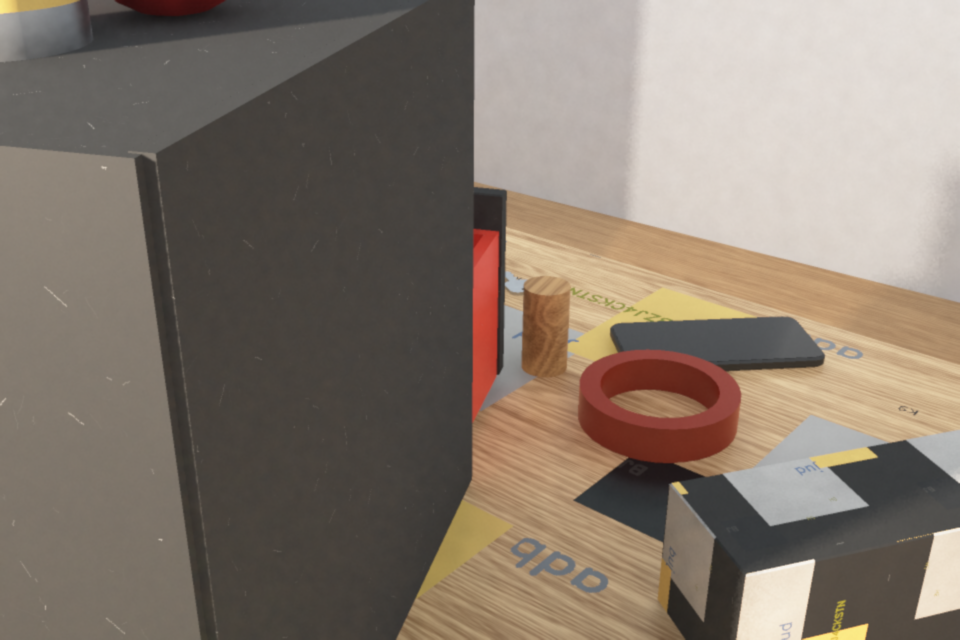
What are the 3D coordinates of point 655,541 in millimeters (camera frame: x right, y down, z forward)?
(96, 121, 588)

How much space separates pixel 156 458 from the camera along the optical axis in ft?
0.97

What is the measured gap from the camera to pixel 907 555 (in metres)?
0.48

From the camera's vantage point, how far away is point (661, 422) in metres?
0.65

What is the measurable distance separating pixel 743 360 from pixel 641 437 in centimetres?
14.5

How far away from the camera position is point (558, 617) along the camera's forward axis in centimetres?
53.3

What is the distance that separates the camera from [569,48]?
3.60m

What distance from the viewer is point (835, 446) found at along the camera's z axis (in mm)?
675

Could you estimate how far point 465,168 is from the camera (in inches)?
21.22

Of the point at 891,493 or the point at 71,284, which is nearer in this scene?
the point at 71,284

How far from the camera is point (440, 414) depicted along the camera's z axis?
0.55 meters

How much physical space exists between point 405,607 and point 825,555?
0.20m

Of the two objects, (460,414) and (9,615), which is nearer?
(9,615)

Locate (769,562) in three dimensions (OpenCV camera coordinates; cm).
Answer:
(12.4, 10.3, 46.0)

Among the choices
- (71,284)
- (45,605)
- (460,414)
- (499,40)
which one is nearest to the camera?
(71,284)

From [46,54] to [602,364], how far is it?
44.5cm

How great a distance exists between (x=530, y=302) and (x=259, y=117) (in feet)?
1.43
